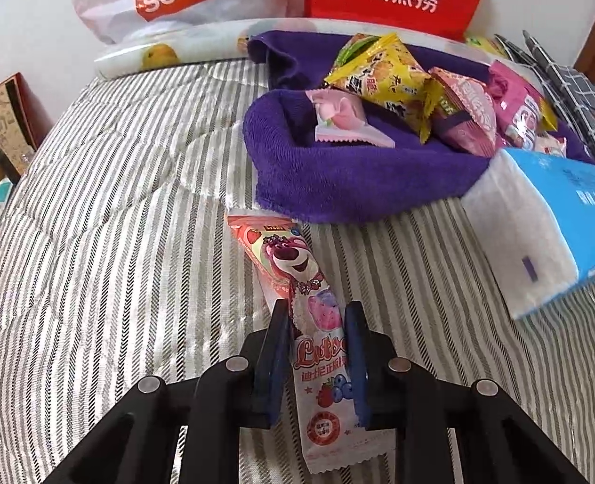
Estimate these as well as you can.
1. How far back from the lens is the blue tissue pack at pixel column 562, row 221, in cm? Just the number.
9.3
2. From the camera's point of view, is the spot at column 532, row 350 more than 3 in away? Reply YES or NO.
YES
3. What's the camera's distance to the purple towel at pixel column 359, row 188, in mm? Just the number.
139
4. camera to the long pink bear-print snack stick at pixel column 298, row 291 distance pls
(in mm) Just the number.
120
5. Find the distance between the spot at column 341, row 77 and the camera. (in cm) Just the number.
18.5
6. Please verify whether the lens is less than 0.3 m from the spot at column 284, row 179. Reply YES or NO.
YES
